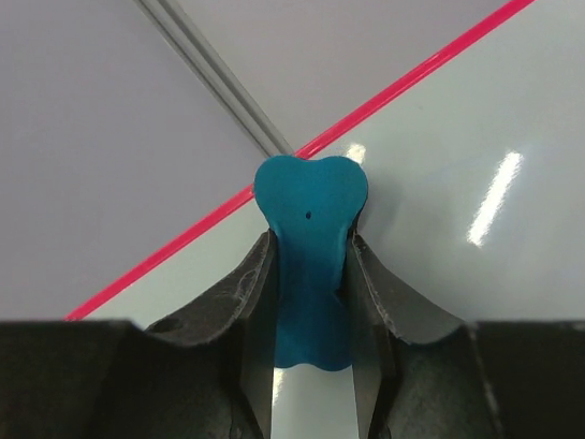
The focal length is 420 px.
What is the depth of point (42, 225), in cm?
44.0
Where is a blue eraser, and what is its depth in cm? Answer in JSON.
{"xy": [310, 200], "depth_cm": 13.2}
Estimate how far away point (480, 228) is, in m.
0.148
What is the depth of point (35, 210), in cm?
43.6
